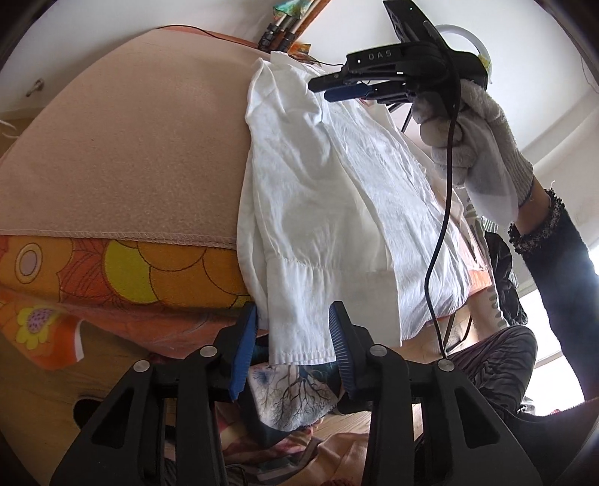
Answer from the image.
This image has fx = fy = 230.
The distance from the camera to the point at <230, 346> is 7.7 centimeters.
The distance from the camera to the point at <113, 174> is 10.8 centimeters.
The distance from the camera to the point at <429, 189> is 44.6 centimeters.
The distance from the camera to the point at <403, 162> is 40.8 centimeters.
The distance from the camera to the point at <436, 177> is 47.5 centimeters.
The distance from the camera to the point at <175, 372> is 6.4 centimeters.
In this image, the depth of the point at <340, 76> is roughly 15.6 centimeters.
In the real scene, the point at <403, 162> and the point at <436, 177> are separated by 14.7 centimeters, point to point.
